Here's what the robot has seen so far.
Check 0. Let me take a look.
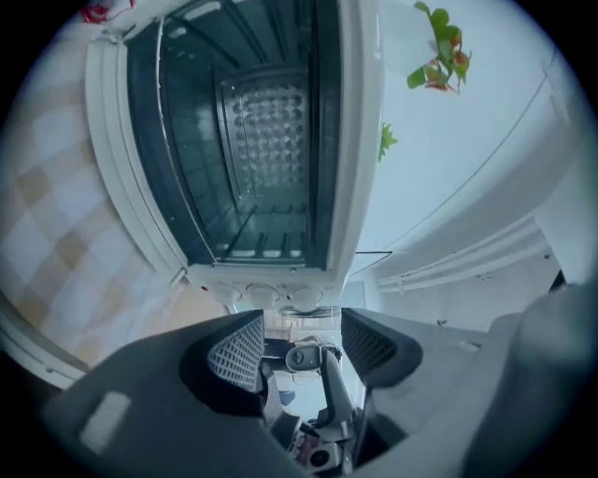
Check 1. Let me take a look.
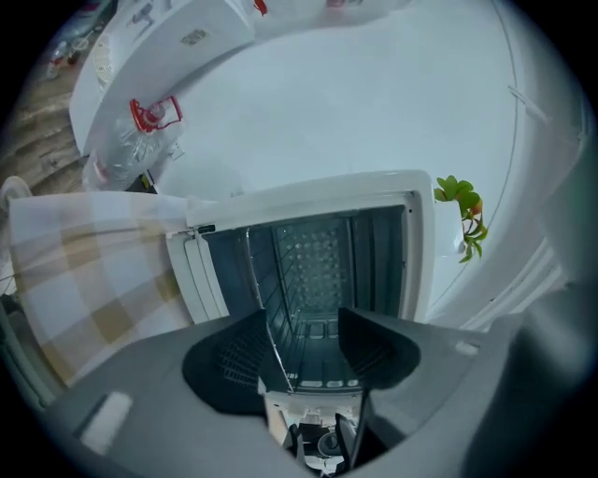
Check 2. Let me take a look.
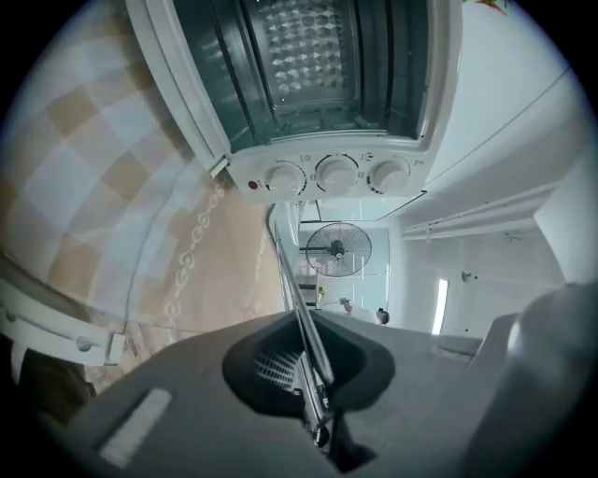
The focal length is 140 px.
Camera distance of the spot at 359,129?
12.4 cm
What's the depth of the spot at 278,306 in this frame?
38.9 cm
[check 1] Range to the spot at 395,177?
9.4 cm
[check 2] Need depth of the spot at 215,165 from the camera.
12.8 cm
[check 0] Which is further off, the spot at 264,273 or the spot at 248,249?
the spot at 248,249
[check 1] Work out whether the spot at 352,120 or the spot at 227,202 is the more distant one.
the spot at 352,120
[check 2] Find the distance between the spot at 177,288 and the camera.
10.5 cm
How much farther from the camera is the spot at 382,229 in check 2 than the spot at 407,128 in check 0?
250.8 cm
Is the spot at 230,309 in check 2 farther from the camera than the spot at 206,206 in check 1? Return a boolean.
true
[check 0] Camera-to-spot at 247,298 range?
20.9 cm
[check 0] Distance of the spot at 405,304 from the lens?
245.4 cm
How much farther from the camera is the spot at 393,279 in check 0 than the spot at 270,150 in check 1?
194.7 cm
